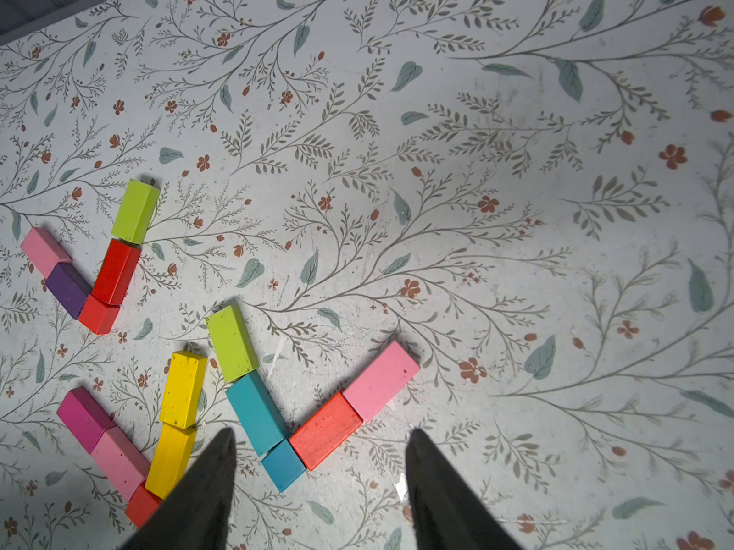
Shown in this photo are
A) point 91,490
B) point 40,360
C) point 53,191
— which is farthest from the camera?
point 53,191

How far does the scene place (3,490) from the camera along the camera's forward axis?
0.292 metres

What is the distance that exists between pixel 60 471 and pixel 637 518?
51.0 cm

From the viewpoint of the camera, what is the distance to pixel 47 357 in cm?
30.3

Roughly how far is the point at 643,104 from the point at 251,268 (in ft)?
1.133

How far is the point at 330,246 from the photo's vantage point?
0.283m

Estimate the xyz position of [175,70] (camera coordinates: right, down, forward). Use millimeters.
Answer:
(-219, -219, 322)

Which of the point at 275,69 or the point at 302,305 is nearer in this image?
the point at 302,305

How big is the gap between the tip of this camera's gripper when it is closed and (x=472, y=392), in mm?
193

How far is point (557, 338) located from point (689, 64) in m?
0.217

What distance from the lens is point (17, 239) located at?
0.324 m

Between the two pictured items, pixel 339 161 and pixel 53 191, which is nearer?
pixel 339 161

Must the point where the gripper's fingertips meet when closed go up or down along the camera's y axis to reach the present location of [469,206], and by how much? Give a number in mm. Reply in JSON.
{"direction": "up", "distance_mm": 103}

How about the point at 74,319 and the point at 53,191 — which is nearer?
the point at 74,319

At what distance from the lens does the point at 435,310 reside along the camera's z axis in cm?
26.8

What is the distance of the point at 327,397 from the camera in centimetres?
26.9

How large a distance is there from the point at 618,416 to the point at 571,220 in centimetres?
13.6

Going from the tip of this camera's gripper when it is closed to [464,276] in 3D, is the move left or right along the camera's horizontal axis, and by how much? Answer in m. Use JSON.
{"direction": "right", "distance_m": 0.091}

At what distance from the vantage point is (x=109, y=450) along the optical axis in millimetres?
270

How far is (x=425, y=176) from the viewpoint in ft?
0.920

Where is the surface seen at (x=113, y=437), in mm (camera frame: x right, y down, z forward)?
(-250, 150, 274)

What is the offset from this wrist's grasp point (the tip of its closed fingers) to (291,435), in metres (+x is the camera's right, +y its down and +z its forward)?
(-0.055, 0.083, 0.172)

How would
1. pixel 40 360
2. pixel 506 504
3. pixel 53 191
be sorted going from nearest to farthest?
1. pixel 506 504
2. pixel 40 360
3. pixel 53 191

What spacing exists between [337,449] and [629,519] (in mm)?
205

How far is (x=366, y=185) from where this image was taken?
0.936 feet

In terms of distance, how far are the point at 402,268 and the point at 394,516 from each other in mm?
186

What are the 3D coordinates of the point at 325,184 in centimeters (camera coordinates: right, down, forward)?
(-4.1, -8.1, 28.9)
